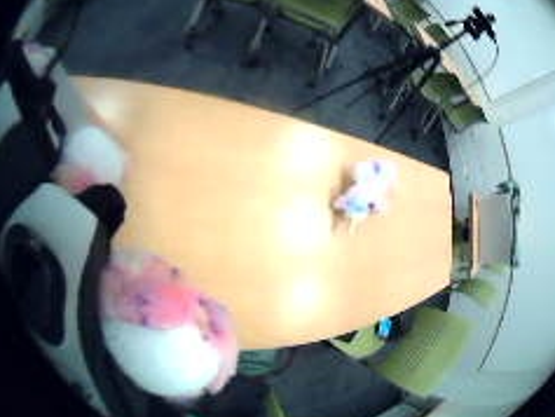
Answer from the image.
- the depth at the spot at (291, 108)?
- 116.9 centimeters
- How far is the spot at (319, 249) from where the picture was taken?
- 33.3 centimeters
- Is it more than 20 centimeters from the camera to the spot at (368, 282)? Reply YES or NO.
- YES
